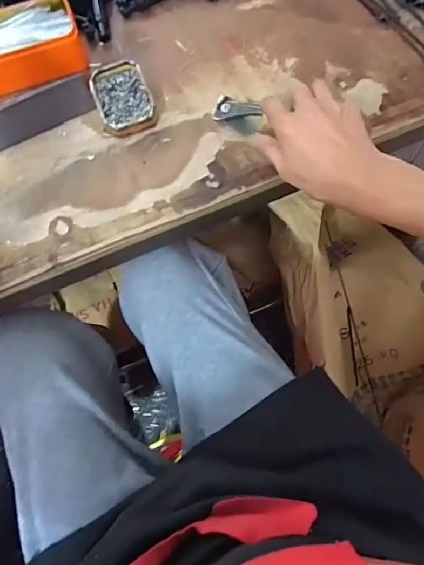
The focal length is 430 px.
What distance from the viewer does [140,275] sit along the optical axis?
1.688 ft

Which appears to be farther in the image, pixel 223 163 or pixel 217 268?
pixel 217 268

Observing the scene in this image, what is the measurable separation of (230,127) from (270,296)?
59.2cm

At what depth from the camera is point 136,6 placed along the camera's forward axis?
0.528 metres

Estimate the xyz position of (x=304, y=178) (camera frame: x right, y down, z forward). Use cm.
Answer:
(8.1, -9.1, 36.7)

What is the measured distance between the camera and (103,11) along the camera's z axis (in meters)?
0.527

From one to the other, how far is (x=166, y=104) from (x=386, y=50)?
10.30 inches

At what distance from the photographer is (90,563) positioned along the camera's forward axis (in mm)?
424

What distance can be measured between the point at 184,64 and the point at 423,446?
31.56 inches

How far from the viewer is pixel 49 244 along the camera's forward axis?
44.5 cm

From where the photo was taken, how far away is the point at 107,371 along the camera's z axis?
587mm

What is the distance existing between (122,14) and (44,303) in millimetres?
744

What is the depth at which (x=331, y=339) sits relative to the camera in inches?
33.04

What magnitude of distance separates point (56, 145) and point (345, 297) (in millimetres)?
689

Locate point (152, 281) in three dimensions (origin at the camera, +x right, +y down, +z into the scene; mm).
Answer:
(-70, -1, 503)

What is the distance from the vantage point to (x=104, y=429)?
491 millimetres

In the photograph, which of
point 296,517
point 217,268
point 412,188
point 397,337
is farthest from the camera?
point 397,337

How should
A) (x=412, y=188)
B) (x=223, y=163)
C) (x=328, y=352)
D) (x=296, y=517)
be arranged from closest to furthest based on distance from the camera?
(x=412, y=188)
(x=296, y=517)
(x=223, y=163)
(x=328, y=352)

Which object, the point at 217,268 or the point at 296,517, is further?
the point at 217,268

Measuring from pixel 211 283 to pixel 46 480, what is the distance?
27.7cm

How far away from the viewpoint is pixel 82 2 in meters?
0.520

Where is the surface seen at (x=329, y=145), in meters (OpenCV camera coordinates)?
(0.098, -0.113, 0.348)

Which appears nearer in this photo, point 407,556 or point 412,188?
point 412,188
